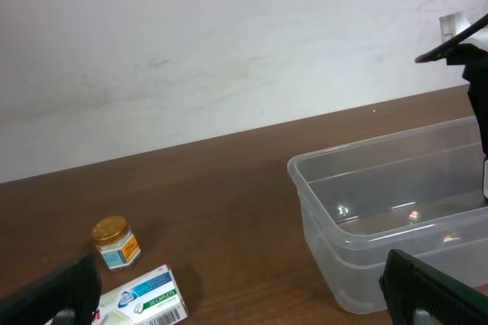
the depth at the jar?
Answer: ~31.3 centimetres
does the container at 390,186 fall within 70 centimetres of gripper tips
Answer: yes
Is the jar left or right of the gripper, and by how much?
Answer: 14.0 centimetres left
